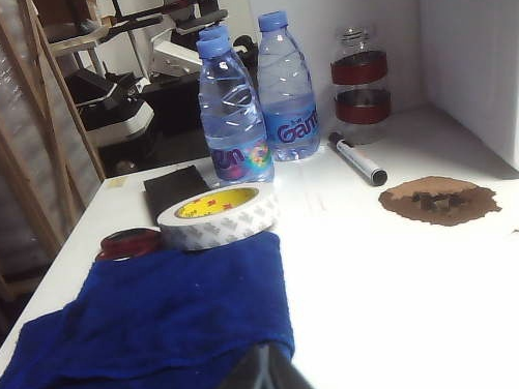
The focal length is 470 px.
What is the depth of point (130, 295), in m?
0.365
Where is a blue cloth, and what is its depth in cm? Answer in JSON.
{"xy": [150, 345], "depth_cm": 31.1}
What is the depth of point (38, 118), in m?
1.215
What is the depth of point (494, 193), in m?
0.404
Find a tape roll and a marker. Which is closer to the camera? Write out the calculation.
Tape roll: pixel (217, 214), depth ≈ 40.5 cm
Marker: pixel (356, 158), depth ≈ 50.9 cm
Depths: 40.5 < 50.9
Answer: tape roll
